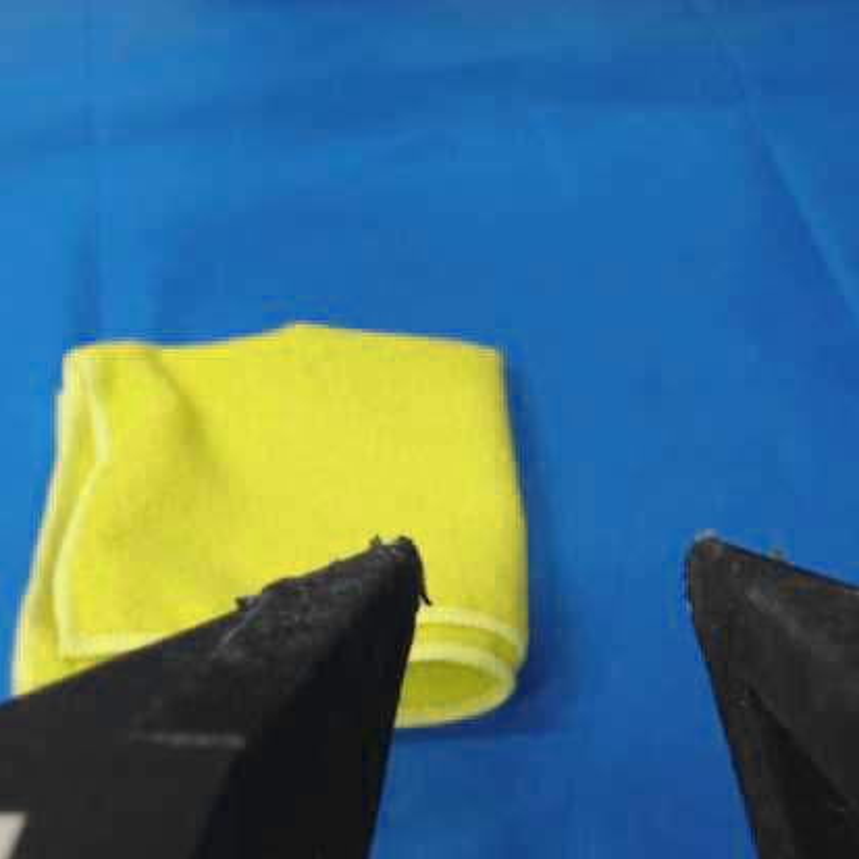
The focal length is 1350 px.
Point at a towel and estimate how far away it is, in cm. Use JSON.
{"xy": [277, 496], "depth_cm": 42.7}
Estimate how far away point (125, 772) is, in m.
0.083
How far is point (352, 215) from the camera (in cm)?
53.1
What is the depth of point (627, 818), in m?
0.363
